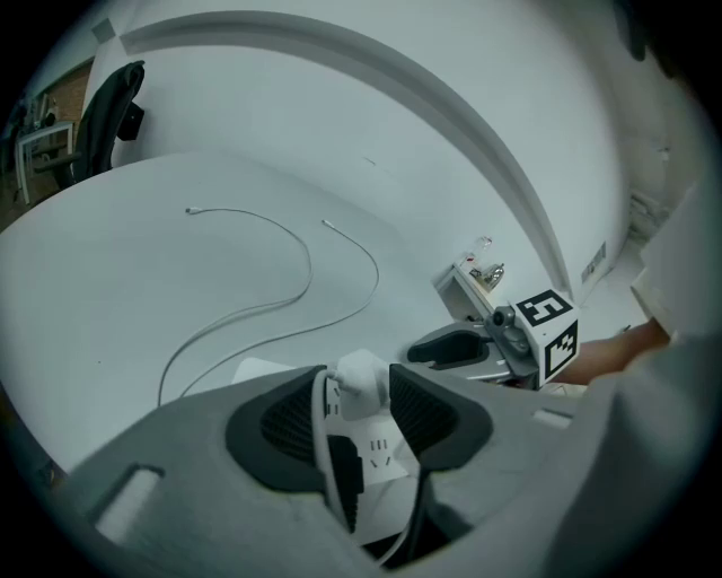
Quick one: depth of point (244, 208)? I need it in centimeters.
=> approximately 31.1 centimeters
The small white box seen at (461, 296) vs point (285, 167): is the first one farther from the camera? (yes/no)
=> yes
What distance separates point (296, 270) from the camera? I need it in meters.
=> approximately 0.260 meters
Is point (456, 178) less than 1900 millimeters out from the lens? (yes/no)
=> yes
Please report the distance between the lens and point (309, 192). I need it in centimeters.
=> approximately 63.4 centimeters
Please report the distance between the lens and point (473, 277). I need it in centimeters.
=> approximately 121.5 centimeters
